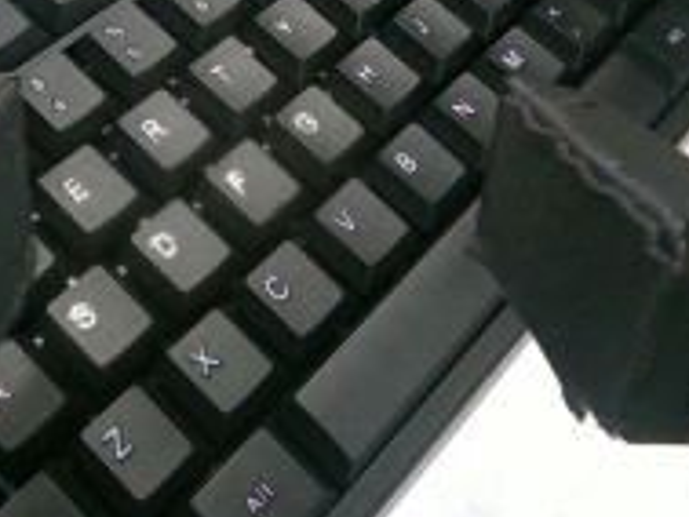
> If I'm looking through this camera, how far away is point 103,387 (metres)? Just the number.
0.125
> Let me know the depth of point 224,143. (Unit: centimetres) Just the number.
15.0
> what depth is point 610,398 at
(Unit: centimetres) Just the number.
9.1
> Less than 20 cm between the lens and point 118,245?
Yes.
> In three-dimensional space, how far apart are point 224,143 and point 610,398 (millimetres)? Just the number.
86
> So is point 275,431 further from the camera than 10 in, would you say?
No.
